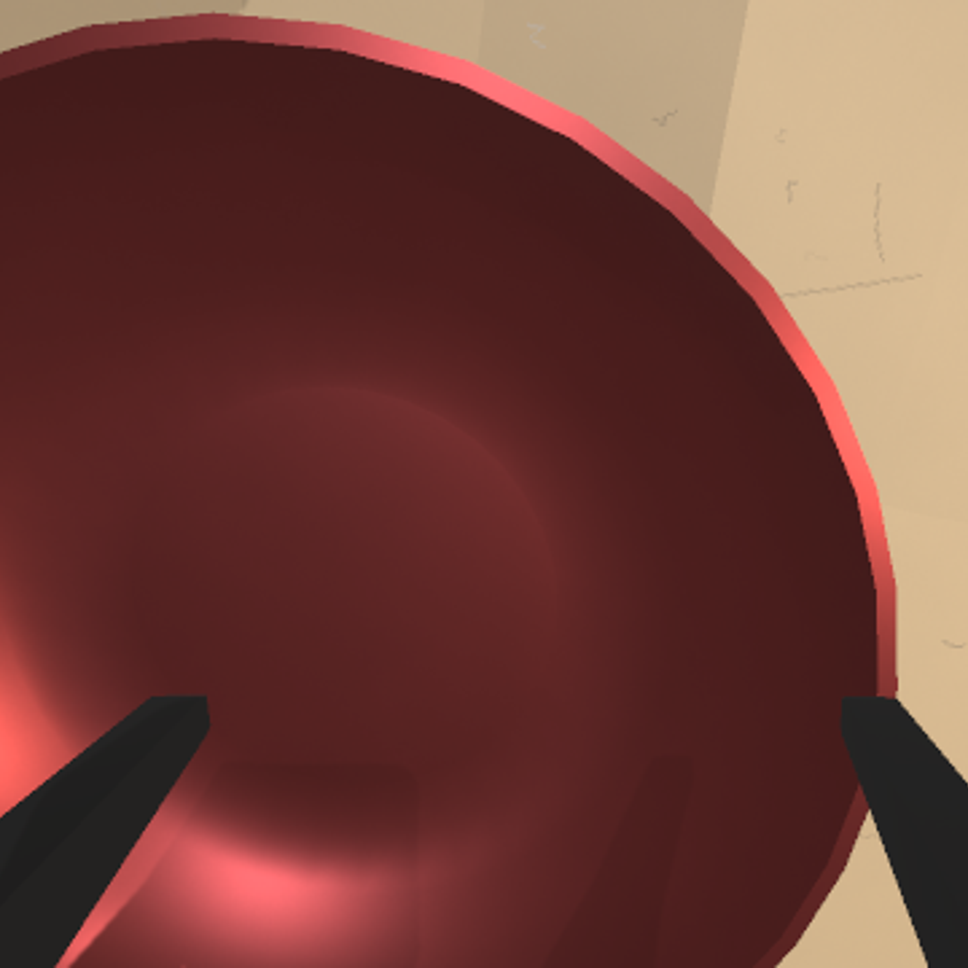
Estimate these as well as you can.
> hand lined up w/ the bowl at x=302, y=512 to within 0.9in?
No
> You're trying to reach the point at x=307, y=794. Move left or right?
Left
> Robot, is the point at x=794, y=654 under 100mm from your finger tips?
Yes
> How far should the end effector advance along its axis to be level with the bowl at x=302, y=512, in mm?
69mm
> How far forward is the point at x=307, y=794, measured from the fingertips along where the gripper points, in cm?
6.9cm
